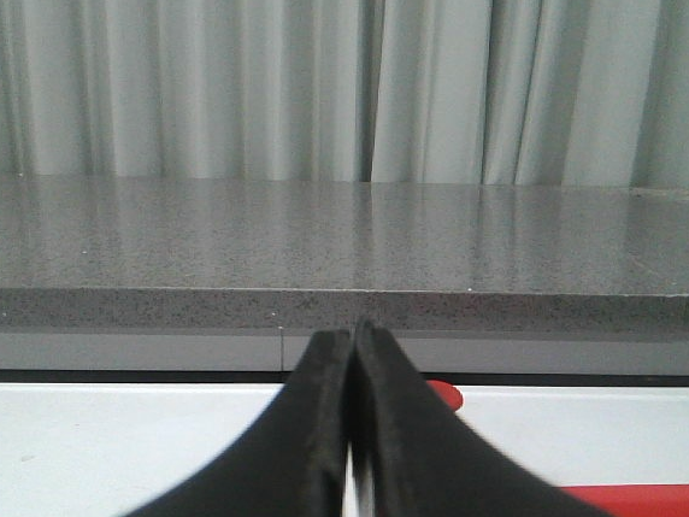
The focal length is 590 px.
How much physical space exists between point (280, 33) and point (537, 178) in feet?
1.770

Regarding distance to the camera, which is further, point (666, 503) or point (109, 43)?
point (109, 43)

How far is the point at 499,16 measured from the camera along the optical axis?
39.78 inches

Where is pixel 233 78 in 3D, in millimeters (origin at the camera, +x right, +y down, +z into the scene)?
(-202, -326, 1063)

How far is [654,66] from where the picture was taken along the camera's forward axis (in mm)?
1023

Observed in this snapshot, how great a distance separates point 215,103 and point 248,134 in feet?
0.270

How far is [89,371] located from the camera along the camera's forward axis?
59.1 centimetres

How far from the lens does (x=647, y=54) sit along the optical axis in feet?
3.316

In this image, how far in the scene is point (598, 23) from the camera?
1015mm

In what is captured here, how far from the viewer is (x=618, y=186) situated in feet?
3.542

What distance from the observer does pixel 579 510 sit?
0.063 metres

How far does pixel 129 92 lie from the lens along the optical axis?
1051 millimetres

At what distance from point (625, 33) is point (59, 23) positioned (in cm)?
98.3

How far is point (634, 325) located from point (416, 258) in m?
0.223

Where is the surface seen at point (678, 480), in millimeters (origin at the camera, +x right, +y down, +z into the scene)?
(250, 165, 450)

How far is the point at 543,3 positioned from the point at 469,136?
0.254 metres

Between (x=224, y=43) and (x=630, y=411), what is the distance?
85.6cm

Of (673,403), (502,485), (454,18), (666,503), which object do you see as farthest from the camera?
(454,18)

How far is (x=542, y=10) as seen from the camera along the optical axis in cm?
100.2

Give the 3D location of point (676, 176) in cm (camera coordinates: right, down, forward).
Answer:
(60.2, -14.9, 106.8)

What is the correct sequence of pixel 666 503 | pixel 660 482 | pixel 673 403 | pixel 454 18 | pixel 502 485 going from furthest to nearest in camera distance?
pixel 454 18, pixel 673 403, pixel 660 482, pixel 666 503, pixel 502 485

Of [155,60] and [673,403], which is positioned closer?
[673,403]

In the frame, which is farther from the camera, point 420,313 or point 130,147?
point 130,147
